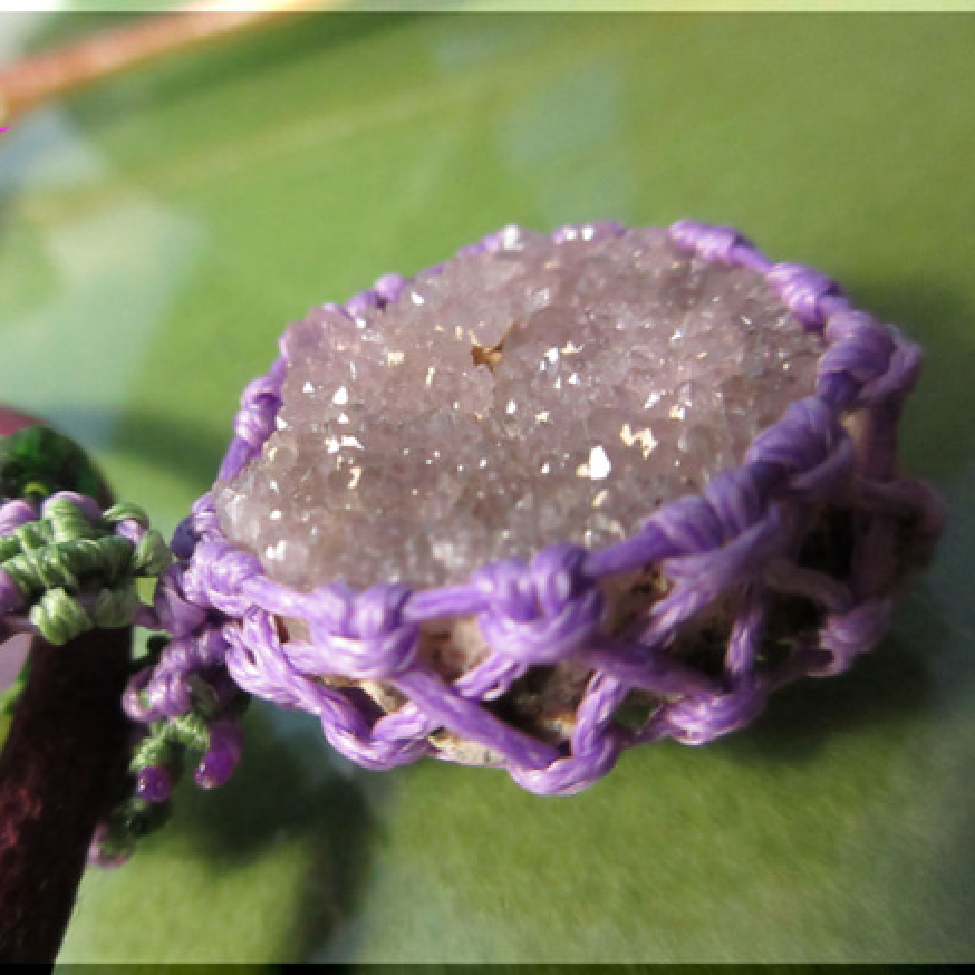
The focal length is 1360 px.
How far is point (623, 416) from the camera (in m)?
0.05
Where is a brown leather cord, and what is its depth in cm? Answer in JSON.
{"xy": [39, 813], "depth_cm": 5.3}
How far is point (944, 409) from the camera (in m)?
0.06
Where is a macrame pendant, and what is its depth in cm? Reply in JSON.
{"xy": [558, 503], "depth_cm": 4.7}
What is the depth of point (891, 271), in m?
0.07
